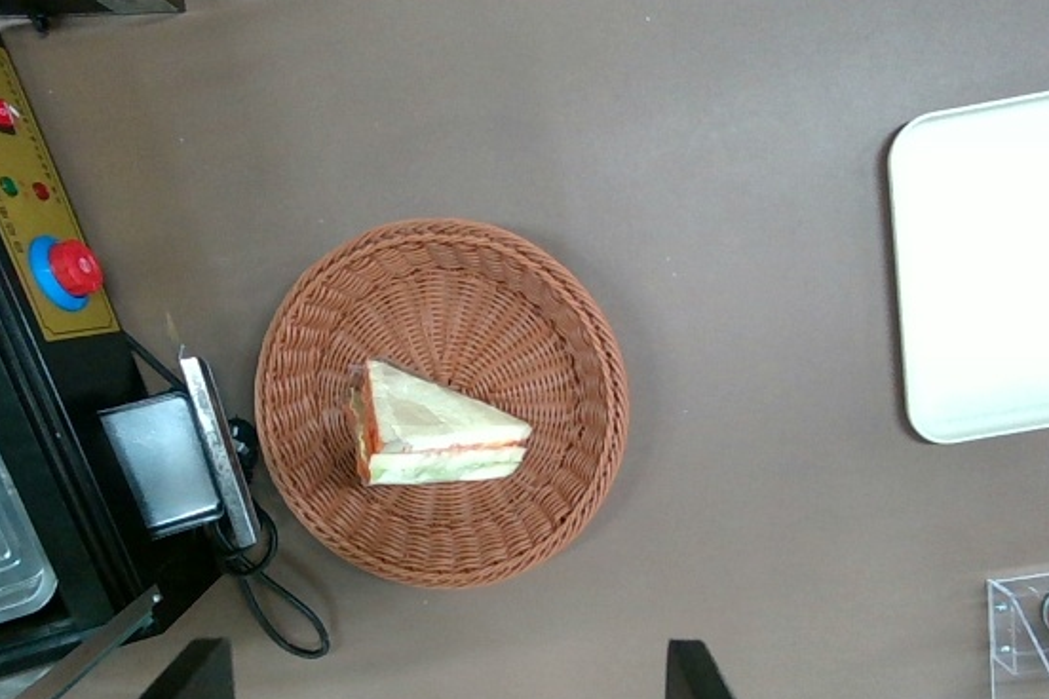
Within the camera frame, is the tray at (1010, 272) situated up or down from the sandwich?
(1) up (2) down
1
Where is the basket at (525, 312) relative to the tray at (1010, 272) in the image, left or right?
(1) right (2) left
2
The tray at (1010, 272) is the destination. Which way should the sandwich be pushed: left or right?
(1) right (2) left
1
Vertically in the frame, which direction is the basket at (525, 312) from the sandwich: down or up?
(1) down (2) up
2
Is the basket at (525, 312) too wide to go between the gripper's fingers at their full opening of 70 centimetres?
(1) Yes (2) No
2
